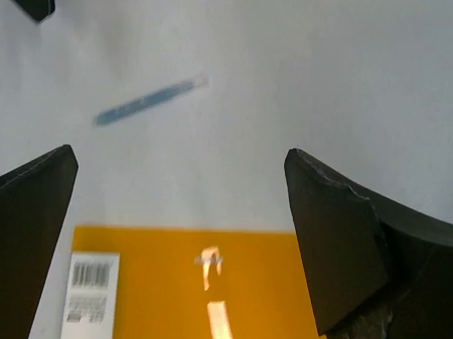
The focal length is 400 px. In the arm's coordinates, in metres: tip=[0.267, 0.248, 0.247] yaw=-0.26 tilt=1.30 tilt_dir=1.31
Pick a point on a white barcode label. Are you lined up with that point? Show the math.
White barcode label: pixel (90, 304)
Spot straight below the gripper: (190, 232)
Offset right in the image: about -0.084 m
Offset up in the image: about -0.059 m
Image right, in the arm's axes = (cos(yaw), sin(yaw)) = (cos(-0.26), sin(-0.26)) = (0.966, -0.257)
Image up, in the arm's axes = (-sin(yaw), cos(yaw)) = (0.257, 0.966)
Move = offset right * image right + offset up * image up = -0.084 * (0.966, -0.257) + (-0.059) * (0.257, 0.966) = (-0.096, -0.035) m
Target = tip + move = (0.267, 0.248) + (-0.096, -0.035) = (0.171, 0.213) m
Length of the move = sqrt((-0.096)^2 + (-0.035)^2) = 0.102 m
Lined up (within 0.02 m)? 0.102 >= 0.02, so no
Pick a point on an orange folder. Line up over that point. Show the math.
Orange folder: pixel (199, 289)
Spot straight below the gripper: (190, 232)
Offset right in the image: about 0.008 m
Offset up in the image: about -0.046 m
Image right, in the arm's axes = (cos(yaw), sin(yaw)) = (cos(-0.26), sin(-0.26)) = (0.966, -0.257)
Image up, in the arm's axes = (-sin(yaw), cos(yaw)) = (0.257, 0.966)
Move = offset right * image right + offset up * image up = 0.008 * (0.966, -0.257) + (-0.046) * (0.257, 0.966) = (-0.004, -0.046) m
Target = tip + move = (0.267, 0.248) + (-0.004, -0.046) = (0.263, 0.202) m
Length of the move = sqrt((-0.004)^2 + (-0.046)^2) = 0.046 m
Lined up before moving (within 0.02 m)? 0.046 >= 0.02, so no
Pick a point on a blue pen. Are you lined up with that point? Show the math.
Blue pen: pixel (168, 93)
Spot straight below the gripper: (190, 232)
Offset right in the image: about -0.024 m
Offset up in the image: about 0.138 m
Image right, in the arm's axes = (cos(yaw), sin(yaw)) = (cos(-0.26), sin(-0.26)) = (0.966, -0.257)
Image up, in the arm's axes = (-sin(yaw), cos(yaw)) = (0.257, 0.966)
Move = offset right * image right + offset up * image up = -0.024 * (0.966, -0.257) + 0.138 * (0.257, 0.966) = (0.012, 0.139) m
Target = tip + move = (0.267, 0.248) + (0.012, 0.139) = (0.279, 0.387) m
Length of the move = sqrt(0.012^2 + 0.139^2) = 0.140 m
Lined up (within 0.02 m)? 0.140 >= 0.02, so no
